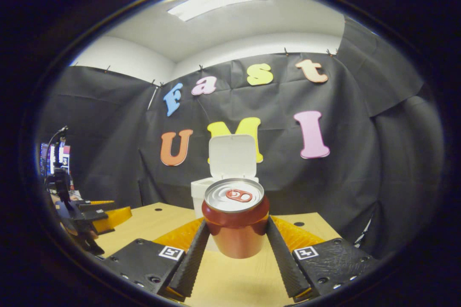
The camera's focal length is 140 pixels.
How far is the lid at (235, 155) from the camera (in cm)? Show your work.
Actual span ≈ 19.0 cm
Endpoints: (209, 157), (255, 155)
Apparent span = √((255 − 209)² + (157 − 155)²) = 46 px
Depth = focal length × actual span / apparent span = 140 × 19.0 / 46 = 57.8 cm
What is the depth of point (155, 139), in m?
0.998
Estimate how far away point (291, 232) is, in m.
0.096
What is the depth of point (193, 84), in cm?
100.8
